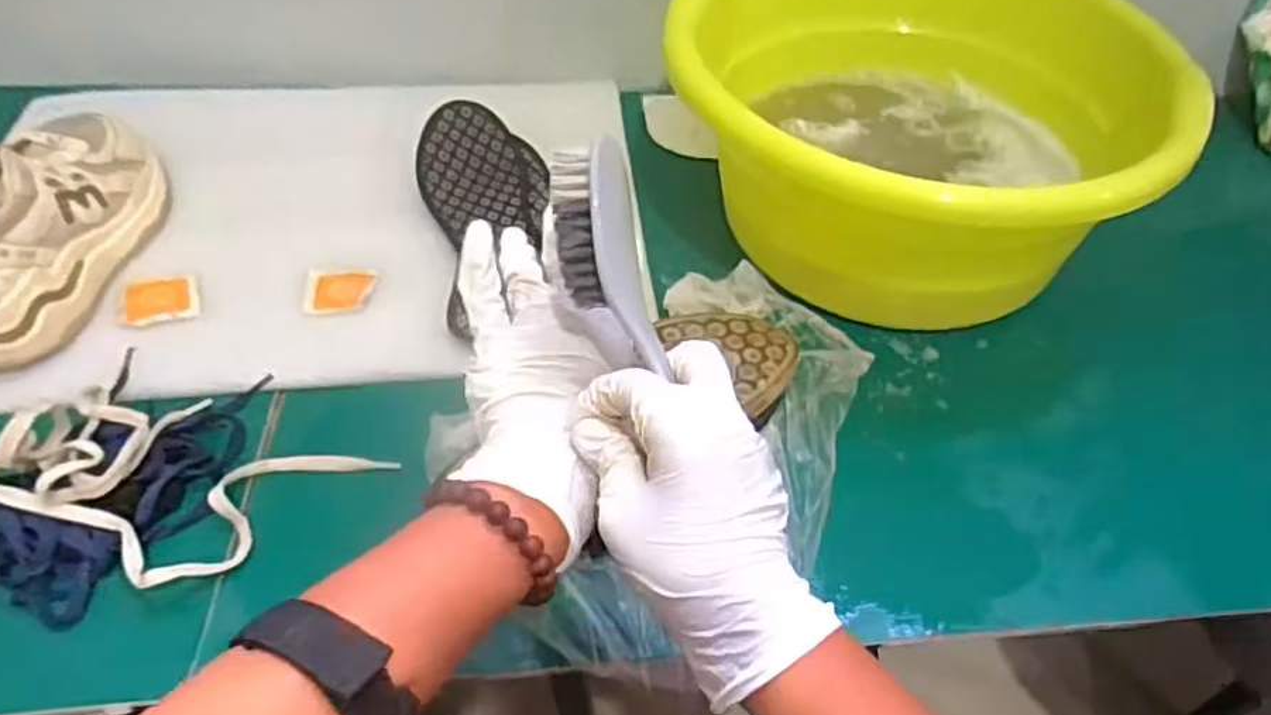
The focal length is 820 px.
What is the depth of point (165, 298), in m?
0.579
